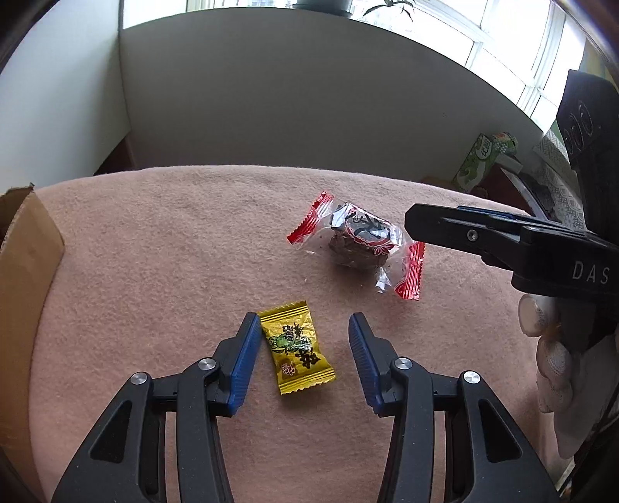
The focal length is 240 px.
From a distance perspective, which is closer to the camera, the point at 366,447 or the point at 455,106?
the point at 366,447

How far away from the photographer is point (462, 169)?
0.689 metres

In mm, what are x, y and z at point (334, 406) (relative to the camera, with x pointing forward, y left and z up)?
(105, -15, -77)

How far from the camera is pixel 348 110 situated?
1.760 ft

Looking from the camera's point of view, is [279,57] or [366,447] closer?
[366,447]

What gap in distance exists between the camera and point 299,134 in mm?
584

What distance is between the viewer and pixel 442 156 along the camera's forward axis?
2.166ft

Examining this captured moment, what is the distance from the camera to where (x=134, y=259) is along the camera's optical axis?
132 mm

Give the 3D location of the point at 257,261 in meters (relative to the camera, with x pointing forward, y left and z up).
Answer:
(0.147, 0.030, -0.003)

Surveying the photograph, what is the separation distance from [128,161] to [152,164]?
0.092 metres

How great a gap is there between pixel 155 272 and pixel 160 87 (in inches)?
22.65

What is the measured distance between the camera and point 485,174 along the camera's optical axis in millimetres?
589

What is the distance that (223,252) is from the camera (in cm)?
14.7

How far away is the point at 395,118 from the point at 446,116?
17.8 cm

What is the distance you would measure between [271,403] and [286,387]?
0.56 inches

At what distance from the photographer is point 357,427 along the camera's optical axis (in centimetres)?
9.9

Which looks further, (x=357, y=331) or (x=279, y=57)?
(x=279, y=57)

